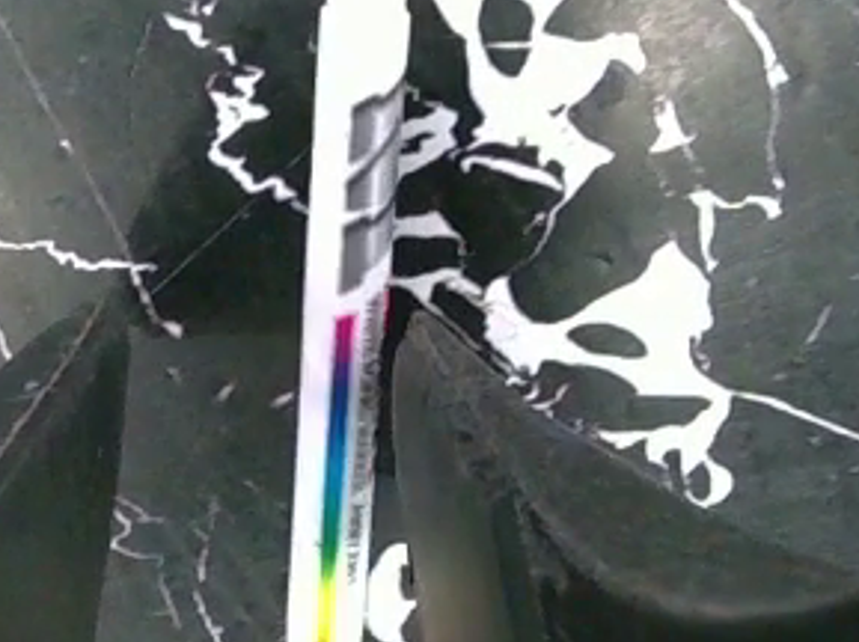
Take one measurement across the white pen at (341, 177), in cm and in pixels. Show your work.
Physical size ≈ 1.0 cm
Endpoints: (311, 175), (397, 181)
Size in pixels = √((397 − 311)² + (181 − 175)²) = 86 px
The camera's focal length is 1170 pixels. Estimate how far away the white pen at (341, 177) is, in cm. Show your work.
Depth = focal length × physical size / size in pixels = 1170 × 1.0 / 86 = 13.6 cm
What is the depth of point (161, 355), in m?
0.156
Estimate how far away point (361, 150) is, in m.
0.133
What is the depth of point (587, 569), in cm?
6.9
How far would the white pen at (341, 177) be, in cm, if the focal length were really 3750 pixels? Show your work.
Depth = focal length × physical size / size in pixels = 3750 × 1.0 / 86 = 43.6 cm
